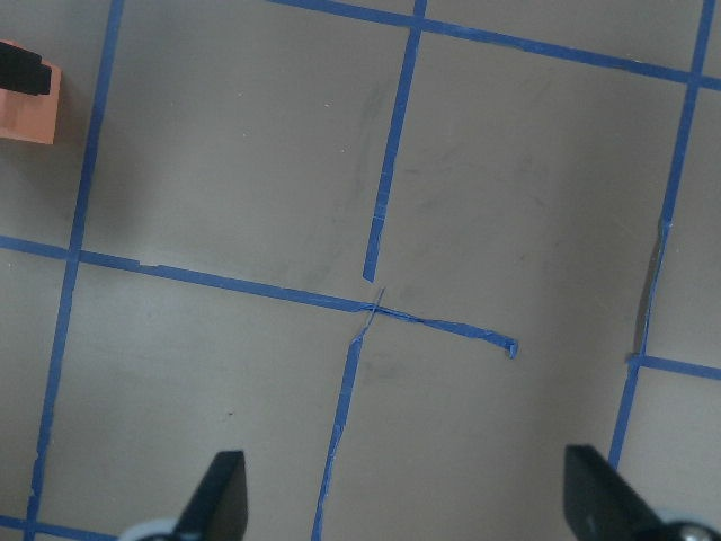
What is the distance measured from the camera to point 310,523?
450 mm

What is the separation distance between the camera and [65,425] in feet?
1.453

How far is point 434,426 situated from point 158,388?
0.236 metres

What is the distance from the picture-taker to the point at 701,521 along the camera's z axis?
45.3cm

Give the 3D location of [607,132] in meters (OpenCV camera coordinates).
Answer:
(0.204, -0.116, 0.433)

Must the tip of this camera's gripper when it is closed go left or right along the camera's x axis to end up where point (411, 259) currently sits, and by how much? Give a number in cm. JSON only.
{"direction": "right", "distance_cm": 2.9}

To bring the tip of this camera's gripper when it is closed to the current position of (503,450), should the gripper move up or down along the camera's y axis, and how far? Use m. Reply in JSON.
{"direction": "down", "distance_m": 0.095}

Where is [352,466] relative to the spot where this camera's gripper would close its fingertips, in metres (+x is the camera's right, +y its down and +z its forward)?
(-0.021, 0.108, 0.287)

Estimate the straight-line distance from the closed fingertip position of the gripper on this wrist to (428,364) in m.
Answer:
0.287

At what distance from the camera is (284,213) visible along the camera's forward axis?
43.5 centimetres

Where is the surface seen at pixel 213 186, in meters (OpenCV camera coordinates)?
(-0.123, -0.071, 0.433)

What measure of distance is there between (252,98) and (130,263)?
0.559 feet

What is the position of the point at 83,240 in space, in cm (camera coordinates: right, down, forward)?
(-23.1, -2.6, 43.5)

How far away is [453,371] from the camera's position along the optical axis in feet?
1.455

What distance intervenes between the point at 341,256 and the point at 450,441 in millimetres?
183

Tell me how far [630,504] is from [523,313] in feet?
1.107

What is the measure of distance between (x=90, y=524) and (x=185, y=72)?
392 mm

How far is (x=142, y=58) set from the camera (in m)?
0.427

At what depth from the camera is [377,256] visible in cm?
43.7

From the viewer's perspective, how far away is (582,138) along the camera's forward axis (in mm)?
433

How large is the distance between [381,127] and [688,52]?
262 millimetres

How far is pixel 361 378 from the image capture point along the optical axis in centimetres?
44.3
